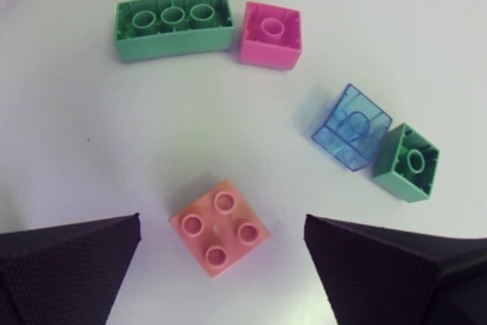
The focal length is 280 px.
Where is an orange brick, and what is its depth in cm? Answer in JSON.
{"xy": [220, 228], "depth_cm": 10.9}
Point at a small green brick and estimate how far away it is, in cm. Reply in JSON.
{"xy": [407, 163], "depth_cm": 12.4}
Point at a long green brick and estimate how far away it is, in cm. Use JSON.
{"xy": [172, 27], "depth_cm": 13.7}
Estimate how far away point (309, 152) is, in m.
0.143
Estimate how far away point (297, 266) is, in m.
0.126
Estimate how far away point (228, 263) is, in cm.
10.5
